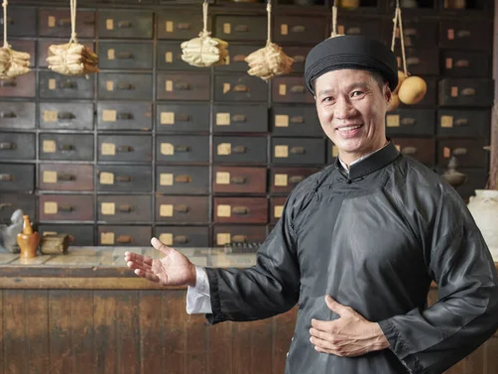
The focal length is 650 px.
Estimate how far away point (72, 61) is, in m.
2.98
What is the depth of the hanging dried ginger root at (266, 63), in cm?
304.5
